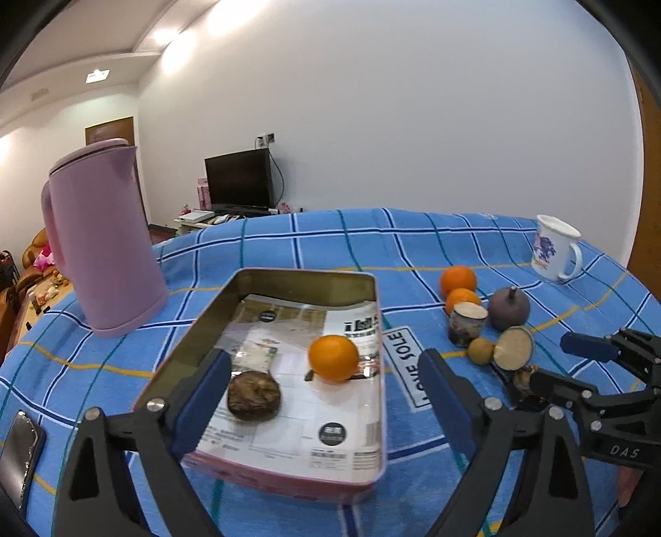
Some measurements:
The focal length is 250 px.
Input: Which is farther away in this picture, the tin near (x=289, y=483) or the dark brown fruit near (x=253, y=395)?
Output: dark brown fruit
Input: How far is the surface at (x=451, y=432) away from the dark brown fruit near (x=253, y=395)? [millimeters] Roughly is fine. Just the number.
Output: 126
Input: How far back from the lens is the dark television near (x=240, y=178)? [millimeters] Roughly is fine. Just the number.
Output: 1731
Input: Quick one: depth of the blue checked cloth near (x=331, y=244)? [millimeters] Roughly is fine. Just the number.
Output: 360
